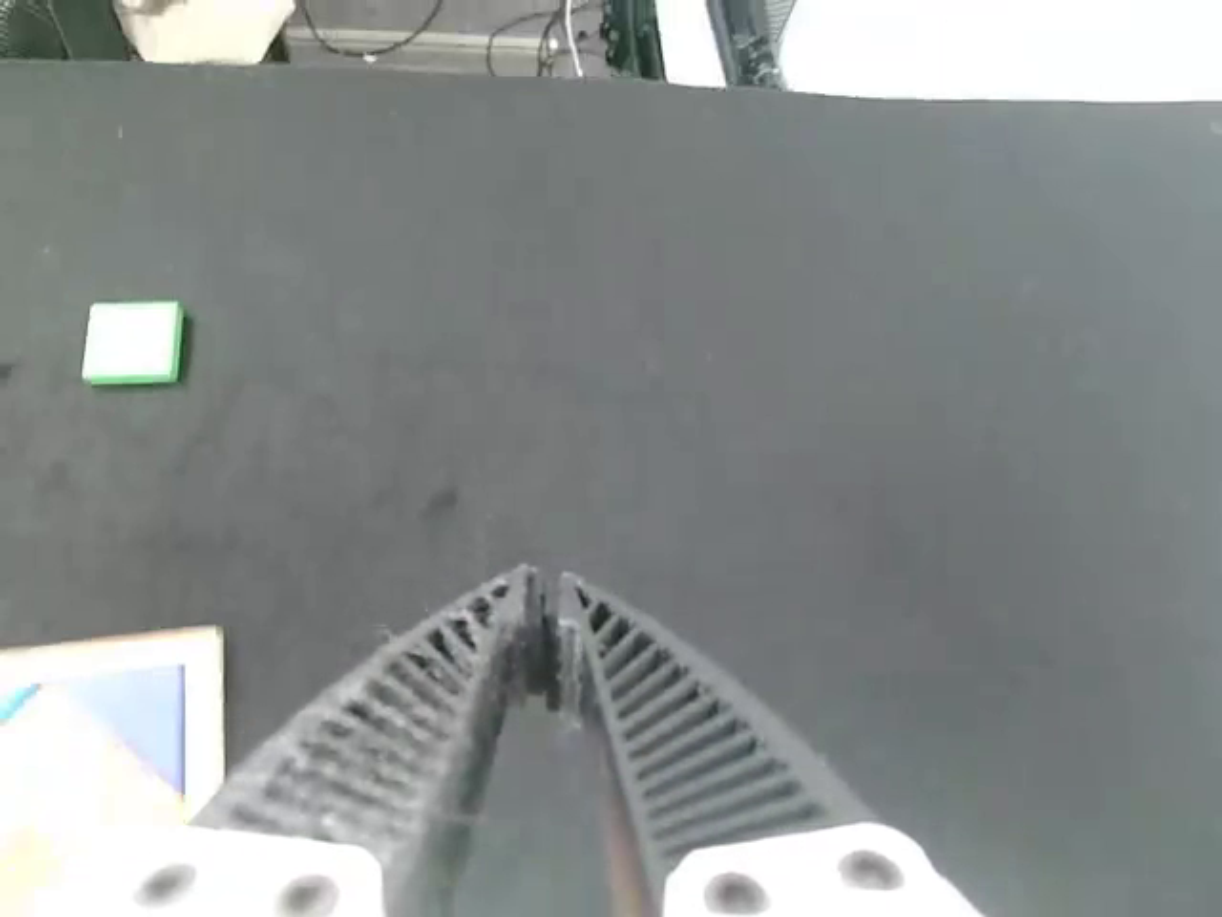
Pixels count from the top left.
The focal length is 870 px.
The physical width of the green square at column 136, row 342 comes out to 4 centimetres.
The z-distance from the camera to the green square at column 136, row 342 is 36 centimetres.
